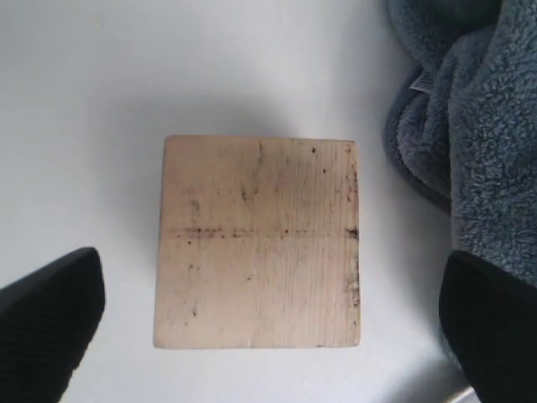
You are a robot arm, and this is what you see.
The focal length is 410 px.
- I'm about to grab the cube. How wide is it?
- 76 mm
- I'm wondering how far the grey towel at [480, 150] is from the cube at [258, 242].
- 99 mm
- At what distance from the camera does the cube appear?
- 157 mm
